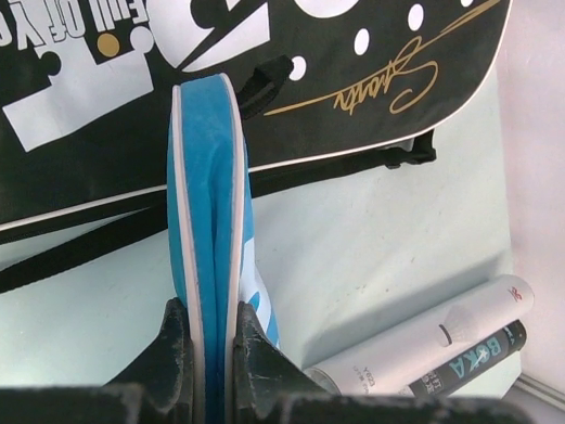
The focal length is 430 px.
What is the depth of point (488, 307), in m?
0.56
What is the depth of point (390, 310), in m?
0.52
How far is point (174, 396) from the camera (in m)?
0.07
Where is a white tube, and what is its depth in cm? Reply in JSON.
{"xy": [387, 362], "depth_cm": 45.9}
